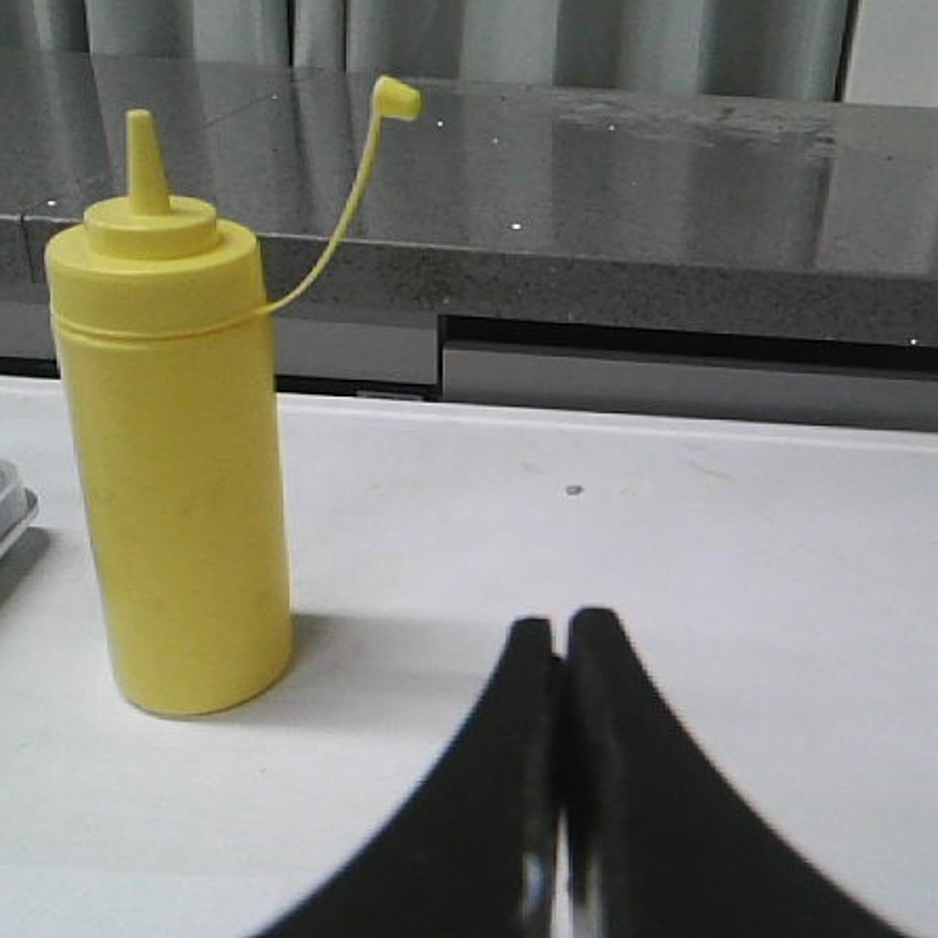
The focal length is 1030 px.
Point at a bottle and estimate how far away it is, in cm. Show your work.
Location: (160, 320)
Opposite edges: (72, 428), (273, 394)
Size in pixels = √((273 - 72)² + (428 - 394)²) = 204 px
Real size ≈ 5.9 cm
Distance = focal length × real size / size in pixels = 1030 × 5.9 / 204 = 29.8 cm
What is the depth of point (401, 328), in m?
0.593
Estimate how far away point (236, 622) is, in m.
0.348
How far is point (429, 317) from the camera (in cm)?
58.9
